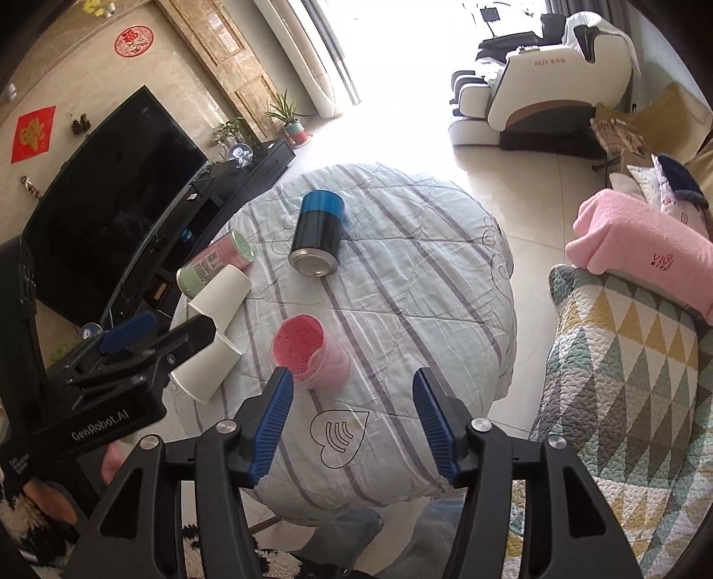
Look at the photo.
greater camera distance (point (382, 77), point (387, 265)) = point (382, 77)
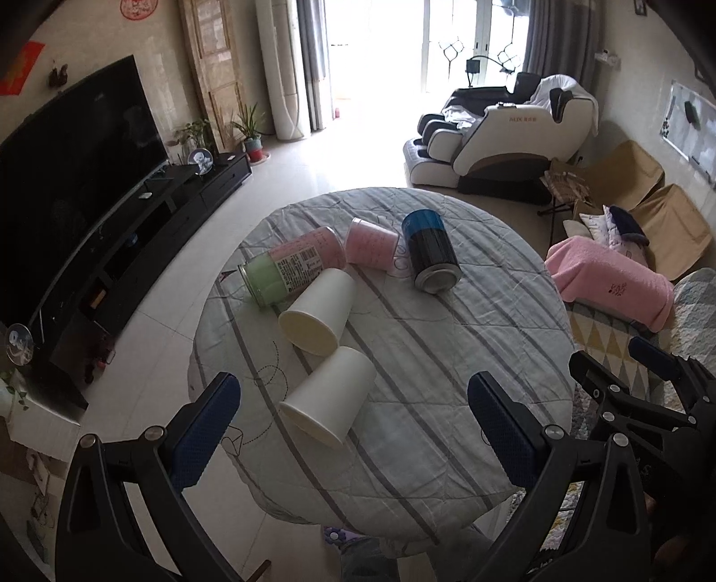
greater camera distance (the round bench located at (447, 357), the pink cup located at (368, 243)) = pink cup
